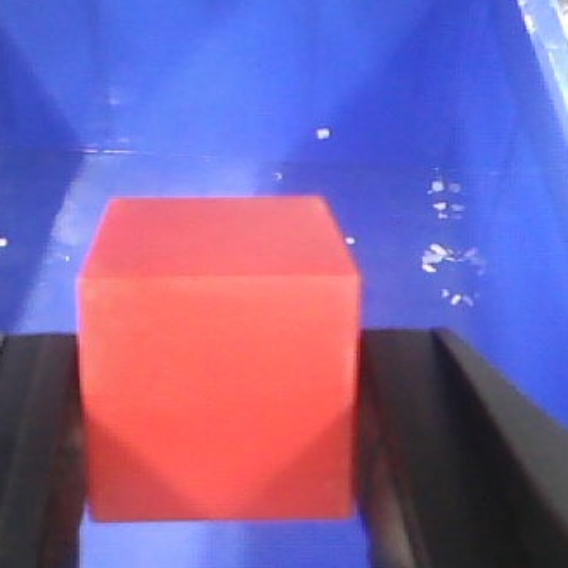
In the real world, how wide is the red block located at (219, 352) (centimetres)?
3 cm
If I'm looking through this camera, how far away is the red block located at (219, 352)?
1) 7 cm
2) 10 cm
2)
